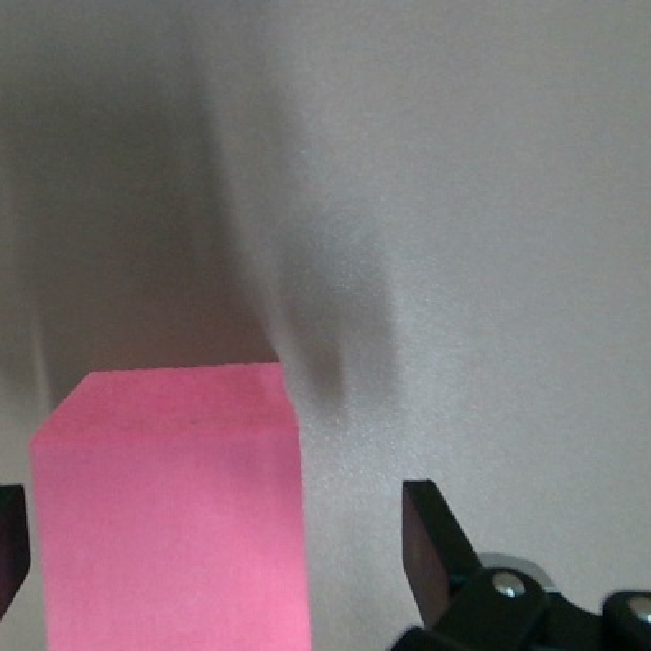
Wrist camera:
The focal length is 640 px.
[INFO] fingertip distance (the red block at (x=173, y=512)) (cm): 3
